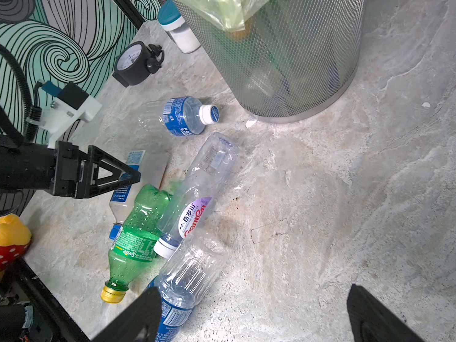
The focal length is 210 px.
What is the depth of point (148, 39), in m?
0.63
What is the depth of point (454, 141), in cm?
23.7
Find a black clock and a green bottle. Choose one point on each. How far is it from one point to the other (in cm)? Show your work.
Black clock: at (138, 63), depth ≈ 52.3 cm
Green bottle: at (132, 253), depth ≈ 28.7 cm
Gap across the image ≈ 39.4 cm
Depth gap = 52.3 − 28.7 = 23.6 cm
Distance = √(gap across the image² + depth gap²) = √(39.4² + 23.6²) = 45.9 cm
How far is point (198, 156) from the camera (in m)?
0.30
